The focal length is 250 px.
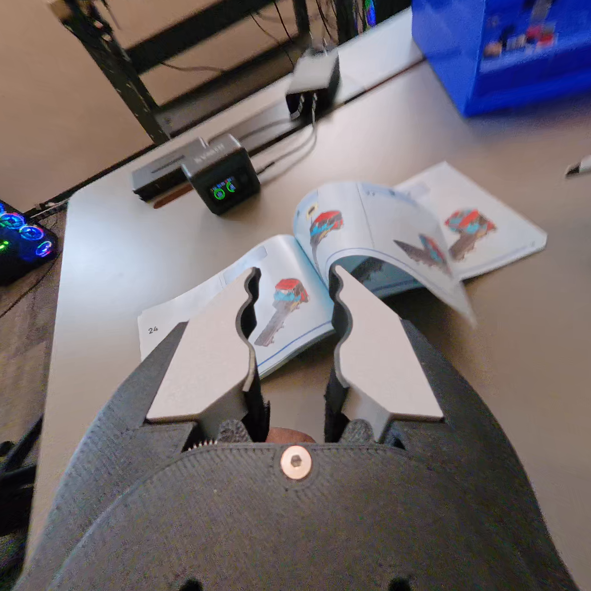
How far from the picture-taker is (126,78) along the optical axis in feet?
3.683

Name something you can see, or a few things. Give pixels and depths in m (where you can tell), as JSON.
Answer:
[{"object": "blue bin", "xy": [505, 51]}, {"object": "grey table", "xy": [128, 255], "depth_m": 0.334}, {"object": "open instruction booklet", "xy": [508, 252], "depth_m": 0.211}, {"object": "black charger", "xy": [223, 185], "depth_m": 0.300}]

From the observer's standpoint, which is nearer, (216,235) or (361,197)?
(361,197)

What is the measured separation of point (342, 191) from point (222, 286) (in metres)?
0.150

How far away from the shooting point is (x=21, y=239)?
1.736m

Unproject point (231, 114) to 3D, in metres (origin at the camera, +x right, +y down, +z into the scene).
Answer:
(-0.117, -0.331, 0.453)

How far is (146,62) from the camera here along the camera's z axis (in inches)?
58.73

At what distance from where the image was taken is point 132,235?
1.161ft

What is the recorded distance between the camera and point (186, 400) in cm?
6.6

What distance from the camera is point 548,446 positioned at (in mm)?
150

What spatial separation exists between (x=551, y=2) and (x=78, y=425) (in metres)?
0.790

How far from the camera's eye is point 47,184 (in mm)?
2056

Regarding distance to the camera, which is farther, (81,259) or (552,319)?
(81,259)

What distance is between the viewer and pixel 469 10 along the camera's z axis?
0.243 m

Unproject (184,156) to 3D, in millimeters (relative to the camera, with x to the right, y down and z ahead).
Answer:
(-169, -213, 380)

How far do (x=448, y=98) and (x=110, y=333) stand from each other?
1.656ft

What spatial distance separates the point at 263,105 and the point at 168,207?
0.841 feet
